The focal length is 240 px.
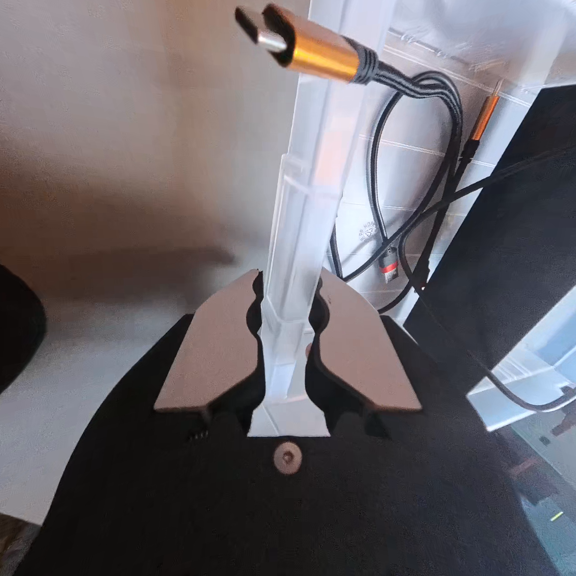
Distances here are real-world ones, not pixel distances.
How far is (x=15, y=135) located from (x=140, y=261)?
62mm

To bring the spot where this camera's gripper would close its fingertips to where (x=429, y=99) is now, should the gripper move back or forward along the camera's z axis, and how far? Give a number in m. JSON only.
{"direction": "back", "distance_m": 0.020}

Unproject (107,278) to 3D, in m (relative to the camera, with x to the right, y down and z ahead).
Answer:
(-0.096, -0.005, 0.128)

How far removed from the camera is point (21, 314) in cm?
11.6

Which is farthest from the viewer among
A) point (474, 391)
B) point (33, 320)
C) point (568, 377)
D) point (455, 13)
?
point (568, 377)

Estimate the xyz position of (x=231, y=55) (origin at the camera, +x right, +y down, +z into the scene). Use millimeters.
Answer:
(-23, -93, 97)

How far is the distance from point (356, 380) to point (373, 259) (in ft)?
0.355

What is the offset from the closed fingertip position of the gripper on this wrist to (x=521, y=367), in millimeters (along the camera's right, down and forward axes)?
(216, 82, 79)

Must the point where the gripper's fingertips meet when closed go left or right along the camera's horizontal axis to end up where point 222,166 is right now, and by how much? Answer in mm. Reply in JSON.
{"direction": "left", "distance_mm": 31}

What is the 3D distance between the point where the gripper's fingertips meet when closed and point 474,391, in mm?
177

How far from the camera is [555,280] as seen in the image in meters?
0.129

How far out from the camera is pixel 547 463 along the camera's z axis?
3.871 m

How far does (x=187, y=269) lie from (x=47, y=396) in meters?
0.128

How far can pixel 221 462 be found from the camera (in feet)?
0.160

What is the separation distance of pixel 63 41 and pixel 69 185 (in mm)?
48

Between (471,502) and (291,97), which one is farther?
(291,97)

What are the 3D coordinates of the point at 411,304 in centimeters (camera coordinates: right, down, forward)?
(11.5, 1.6, 22.5)

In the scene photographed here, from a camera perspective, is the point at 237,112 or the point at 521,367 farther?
the point at 521,367

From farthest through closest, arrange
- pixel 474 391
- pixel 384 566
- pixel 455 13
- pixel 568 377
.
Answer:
pixel 568 377
pixel 474 391
pixel 455 13
pixel 384 566

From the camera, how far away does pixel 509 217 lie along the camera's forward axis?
0.151 m

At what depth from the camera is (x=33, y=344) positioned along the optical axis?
12.4cm

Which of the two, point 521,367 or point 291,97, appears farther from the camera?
point 521,367

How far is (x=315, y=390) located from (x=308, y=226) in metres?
0.058

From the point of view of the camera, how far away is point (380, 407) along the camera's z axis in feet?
0.205

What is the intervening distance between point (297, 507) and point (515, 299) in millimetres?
175

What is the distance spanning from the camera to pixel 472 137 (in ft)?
0.446

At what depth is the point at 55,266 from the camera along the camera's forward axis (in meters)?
0.117
